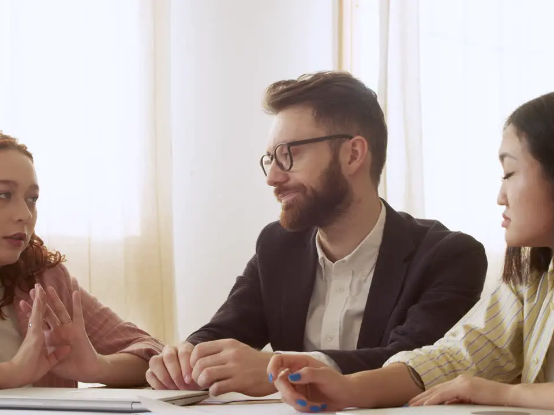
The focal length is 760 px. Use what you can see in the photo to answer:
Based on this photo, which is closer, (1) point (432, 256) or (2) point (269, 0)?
(1) point (432, 256)

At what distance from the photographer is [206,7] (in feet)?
11.2

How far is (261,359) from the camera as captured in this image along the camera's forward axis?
53.3 inches

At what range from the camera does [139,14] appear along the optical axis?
3.16 m

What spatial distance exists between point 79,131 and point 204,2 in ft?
2.79

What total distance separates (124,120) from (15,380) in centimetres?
188

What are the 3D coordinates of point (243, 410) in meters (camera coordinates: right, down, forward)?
(-0.05, 0.28, 1.06)

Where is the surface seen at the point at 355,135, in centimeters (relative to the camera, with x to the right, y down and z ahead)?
(20, -19, 199)

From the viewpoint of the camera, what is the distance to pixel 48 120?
2973mm

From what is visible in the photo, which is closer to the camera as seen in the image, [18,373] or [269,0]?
[18,373]

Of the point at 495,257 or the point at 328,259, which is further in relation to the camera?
the point at 495,257

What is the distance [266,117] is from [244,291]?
1668 millimetres

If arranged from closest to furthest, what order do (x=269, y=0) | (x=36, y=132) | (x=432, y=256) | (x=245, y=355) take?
1. (x=245, y=355)
2. (x=432, y=256)
3. (x=36, y=132)
4. (x=269, y=0)

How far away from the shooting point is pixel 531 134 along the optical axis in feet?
4.11

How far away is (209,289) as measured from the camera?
342 centimetres

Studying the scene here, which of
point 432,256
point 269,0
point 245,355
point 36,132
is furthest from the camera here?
point 269,0

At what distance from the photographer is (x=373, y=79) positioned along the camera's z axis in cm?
343

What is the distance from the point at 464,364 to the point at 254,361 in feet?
1.20

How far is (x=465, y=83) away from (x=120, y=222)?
5.08ft

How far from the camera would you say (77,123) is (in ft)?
9.96

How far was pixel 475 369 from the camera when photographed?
1.30 meters

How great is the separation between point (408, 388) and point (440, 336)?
0.39 meters

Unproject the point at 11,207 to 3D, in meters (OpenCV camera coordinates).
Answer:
(-0.59, 0.00, 1.69)
